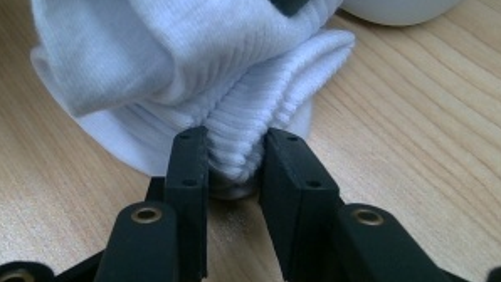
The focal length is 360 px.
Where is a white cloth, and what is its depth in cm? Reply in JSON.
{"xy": [168, 54], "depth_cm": 7.8}
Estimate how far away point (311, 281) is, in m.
0.074
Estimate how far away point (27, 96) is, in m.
0.125
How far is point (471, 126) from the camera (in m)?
0.120
